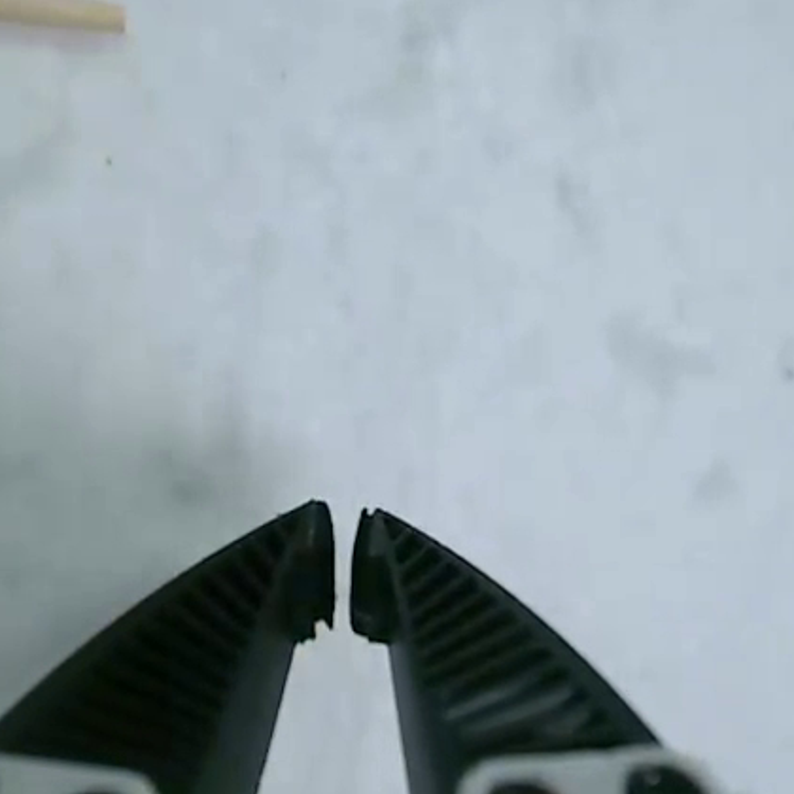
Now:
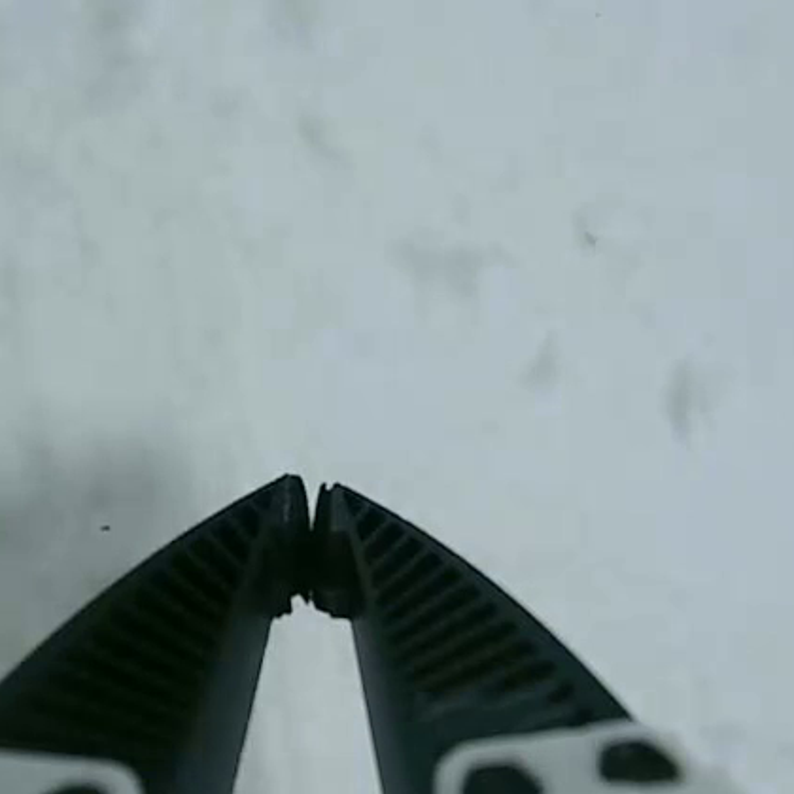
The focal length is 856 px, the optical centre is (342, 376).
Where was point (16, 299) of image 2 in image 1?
[258, 274]
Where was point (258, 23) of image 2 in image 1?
[542, 67]
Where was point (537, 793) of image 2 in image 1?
on the gripper
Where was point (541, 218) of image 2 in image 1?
[741, 331]
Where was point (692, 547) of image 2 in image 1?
[787, 687]
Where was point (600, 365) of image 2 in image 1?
[754, 489]
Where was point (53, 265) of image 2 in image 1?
[300, 251]
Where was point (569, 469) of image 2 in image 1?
[702, 582]
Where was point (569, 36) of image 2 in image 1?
out of view
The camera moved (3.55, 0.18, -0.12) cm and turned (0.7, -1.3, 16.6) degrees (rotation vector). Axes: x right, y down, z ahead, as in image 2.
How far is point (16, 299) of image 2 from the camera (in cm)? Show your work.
Same point in image 1: (258, 274)
Lens distortion: small
Corrected for the turn = (258, 274) rotated by (-0.7, 1.3, -16.6) degrees = (253, 310)
Shift in x = 253 - 16 = 237 px
Pixels from centre = 253 - 342 = -89 px
Depth = (focal length * move right - pixels from centre * move ahead) / shift = (856 * 3.55 - (-89) * (-0.12)) / 237 = (3038.8 - 10.68) / 237 = 3028.12 / 237 = 12.8 cm
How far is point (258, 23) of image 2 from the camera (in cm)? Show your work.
Same point in image 1: (542, 67)
Lens distortion: small
Corrected for the turn = (542, 67) rotated by (-0.7, 1.3, -16.6) degrees = (466, 30)
Shift in x = 466 - 258 = 208 px
Pixels from centre = 466 - 342 = 124 px
Depth = (focal length * move right - pixels from centre * move ahead) / shift = (856 * 3.55 - 124 * (-0.12)) / 208 = (3038.8 - (-14.88)) / 208 = 3053.68 / 208 = 14.7 cm
